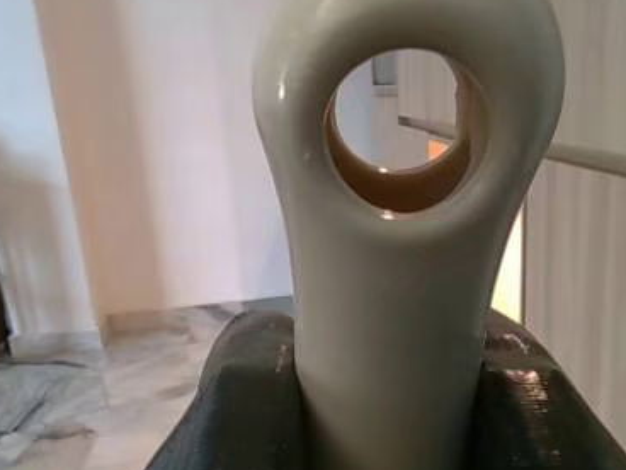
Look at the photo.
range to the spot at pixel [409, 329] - 6.6 cm.
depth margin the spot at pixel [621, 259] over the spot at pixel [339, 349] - 70.9 cm.
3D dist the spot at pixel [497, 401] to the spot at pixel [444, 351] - 1.1 cm.
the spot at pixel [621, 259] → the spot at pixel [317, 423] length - 79.0 cm.
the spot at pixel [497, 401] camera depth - 7.4 cm.
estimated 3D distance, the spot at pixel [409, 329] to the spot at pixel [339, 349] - 0.7 cm.
